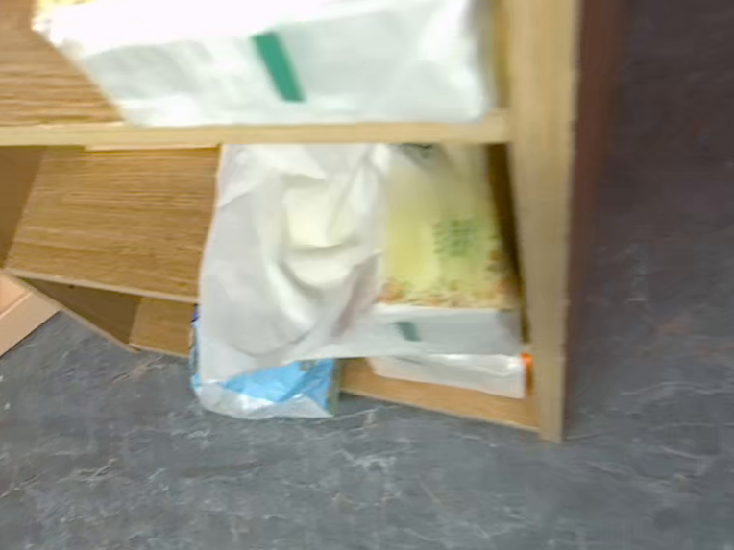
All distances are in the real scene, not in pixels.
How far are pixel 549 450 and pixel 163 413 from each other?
269 millimetres

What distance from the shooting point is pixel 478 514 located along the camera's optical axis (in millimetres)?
427

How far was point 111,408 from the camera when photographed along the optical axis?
0.507 meters

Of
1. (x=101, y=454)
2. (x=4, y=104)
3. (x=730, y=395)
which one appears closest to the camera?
(x=4, y=104)

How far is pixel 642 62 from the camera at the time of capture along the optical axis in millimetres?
517

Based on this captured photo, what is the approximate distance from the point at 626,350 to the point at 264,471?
0.770ft

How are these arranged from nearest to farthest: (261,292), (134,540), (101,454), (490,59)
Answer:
(490,59)
(261,292)
(134,540)
(101,454)

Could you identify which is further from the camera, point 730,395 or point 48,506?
point 48,506

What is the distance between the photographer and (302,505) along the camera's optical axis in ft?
1.470

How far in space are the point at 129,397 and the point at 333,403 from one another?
189 millimetres

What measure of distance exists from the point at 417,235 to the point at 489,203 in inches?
0.98

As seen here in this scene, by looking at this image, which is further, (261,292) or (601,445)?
(601,445)

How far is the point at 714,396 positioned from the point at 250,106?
362 mm

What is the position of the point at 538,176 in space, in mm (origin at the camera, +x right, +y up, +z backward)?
(36, 21, -170)

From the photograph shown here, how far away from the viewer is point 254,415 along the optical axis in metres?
0.415

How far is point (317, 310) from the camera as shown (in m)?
0.241

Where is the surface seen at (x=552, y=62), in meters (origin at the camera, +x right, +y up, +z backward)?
(0.030, 0.035, -0.136)

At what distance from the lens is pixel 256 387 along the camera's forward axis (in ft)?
1.368

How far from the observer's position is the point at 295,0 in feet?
0.394

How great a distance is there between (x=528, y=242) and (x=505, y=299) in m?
0.043

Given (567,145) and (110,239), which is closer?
(567,145)

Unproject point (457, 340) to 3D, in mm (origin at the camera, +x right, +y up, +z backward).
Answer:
(30, -24, -267)

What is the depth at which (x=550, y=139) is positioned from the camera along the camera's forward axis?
15.7 cm
